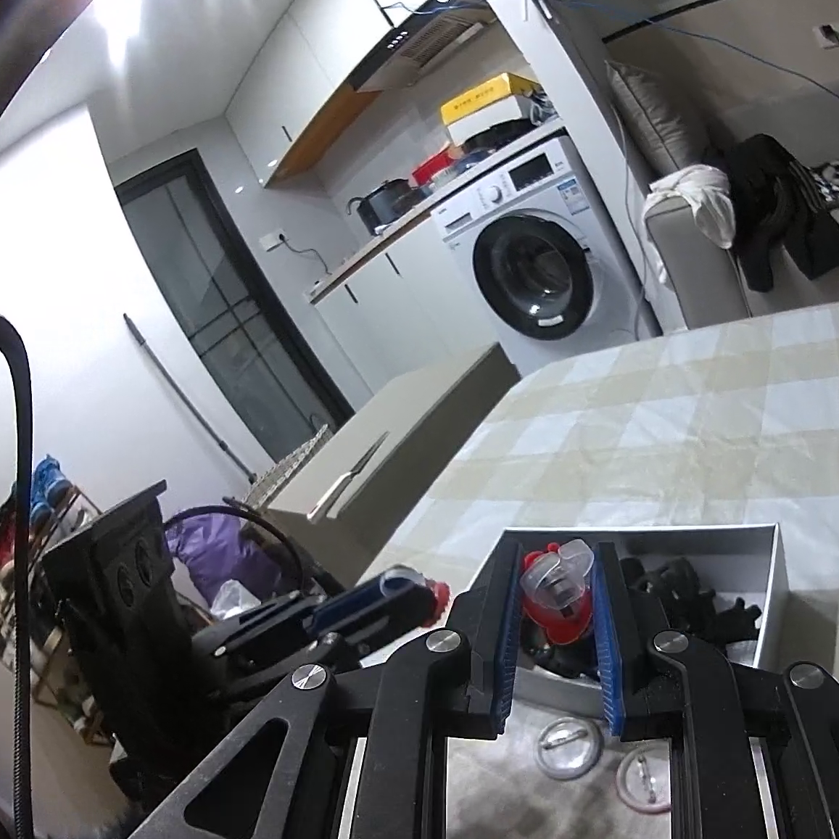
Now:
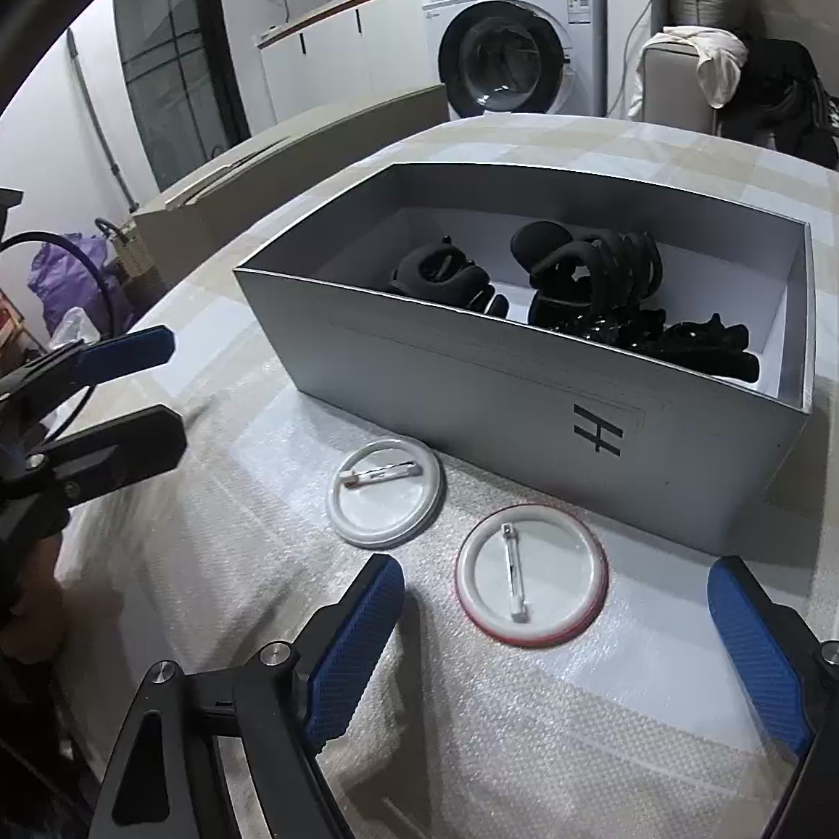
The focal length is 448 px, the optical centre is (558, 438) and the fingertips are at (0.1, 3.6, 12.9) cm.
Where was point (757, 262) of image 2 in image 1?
[757, 552]
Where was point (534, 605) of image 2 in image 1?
[658, 792]
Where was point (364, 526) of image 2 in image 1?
[560, 768]
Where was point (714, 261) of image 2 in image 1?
[727, 557]
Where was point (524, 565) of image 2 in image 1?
[650, 774]
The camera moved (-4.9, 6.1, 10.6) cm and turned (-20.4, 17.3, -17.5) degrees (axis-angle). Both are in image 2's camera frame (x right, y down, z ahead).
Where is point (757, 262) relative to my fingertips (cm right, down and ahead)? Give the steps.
Match in image 1: (757, 552)
Lens distortion: large, but it mostly cancels out here
Corrected for the turn = (757, 552) rotated by (20.4, -17.3, 17.5) degrees = (591, 418)
Parallax in x = 591 − 757 = -166 px
Pixels from centre = 591 − 558 = 33 px
Depth = (focal length × move right − pixels from centre × move ahead) / parallax = (448 × (-4.9) − 33 × 10.6) / (-166) = (-2195.2 − 349.8) / (-166) = -2545 / (-166) = 15.3 cm
Right of the camera ≈ 7.7 cm
Down from the camera ≈ -6.9 cm
Offset = (right, down, depth) − fingertips = (7.7, -6.9, 15.3) − (0.1, 3.6, 12.9) = (7.6, -10.5, 2.4) cm
Is that point where the fingertips would close? no
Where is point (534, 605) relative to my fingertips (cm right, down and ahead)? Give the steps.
Match in image 1: (658, 792)
Lens distortion: large, but it mostly cancels out here
Corrected for the turn = (658, 792) rotated by (20.4, -17.3, 17.5) degrees = (446, 578)
Parallax in x = 446 − 534 = -88 px
Pixels from centre = 446 − 558 = -112 px
Depth = (focal length × move right − pixels from centre × move ahead) / parallax = (448 × (-4.9) − (-112) × 10.6) / (-88) = (-2195.2 − (-1187.2)) / (-88) = -1008 / (-88) = 11.5 cm
Right of the camera ≈ -0.7 cm
Down from the camera ≈ 4.5 cm
Offset = (right, down, depth) − fingertips = (-0.7, 4.5, 11.5) − (0.1, 3.6, 12.9) = (-0.8, 0.9, -1.4) cm
Is that point where the fingertips would close? yes
